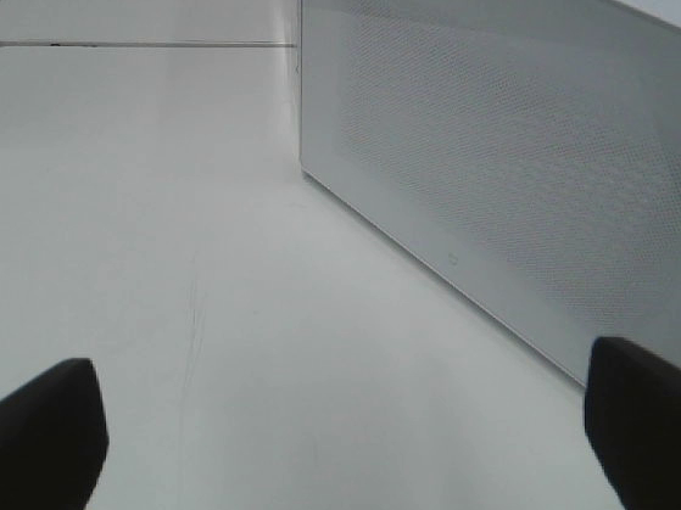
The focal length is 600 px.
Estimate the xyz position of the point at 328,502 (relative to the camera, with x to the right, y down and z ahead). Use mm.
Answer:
(-7, 149, 367)

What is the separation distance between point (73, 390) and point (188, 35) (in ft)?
2.277

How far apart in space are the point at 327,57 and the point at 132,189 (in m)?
0.219

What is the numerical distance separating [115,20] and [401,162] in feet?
1.608

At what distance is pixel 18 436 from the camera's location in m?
0.093

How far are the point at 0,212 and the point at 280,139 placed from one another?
25.5 cm

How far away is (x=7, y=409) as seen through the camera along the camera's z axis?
0.318 feet

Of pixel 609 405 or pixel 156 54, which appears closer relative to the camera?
pixel 609 405

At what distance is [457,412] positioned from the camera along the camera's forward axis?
1.346 feet

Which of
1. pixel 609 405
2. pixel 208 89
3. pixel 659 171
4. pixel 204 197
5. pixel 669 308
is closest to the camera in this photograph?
pixel 609 405

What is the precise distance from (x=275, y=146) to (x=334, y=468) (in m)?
0.326

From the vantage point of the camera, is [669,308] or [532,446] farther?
[532,446]

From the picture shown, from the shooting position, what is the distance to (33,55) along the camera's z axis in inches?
26.90

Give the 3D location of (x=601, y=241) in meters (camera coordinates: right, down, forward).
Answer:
(0.150, -0.008, 0.345)

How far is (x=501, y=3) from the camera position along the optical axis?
0.316 meters

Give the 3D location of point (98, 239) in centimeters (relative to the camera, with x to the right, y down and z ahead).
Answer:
(-20.0, -1.3, 50.2)

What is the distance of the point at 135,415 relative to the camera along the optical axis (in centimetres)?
39.9

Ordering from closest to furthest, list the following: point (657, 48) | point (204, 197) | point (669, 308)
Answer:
point (657, 48) → point (669, 308) → point (204, 197)

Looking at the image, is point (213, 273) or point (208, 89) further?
point (208, 89)

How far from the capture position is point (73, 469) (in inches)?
4.31

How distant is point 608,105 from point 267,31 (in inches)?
21.13

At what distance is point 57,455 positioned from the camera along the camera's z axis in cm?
10.4

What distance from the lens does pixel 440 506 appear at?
36.8 cm
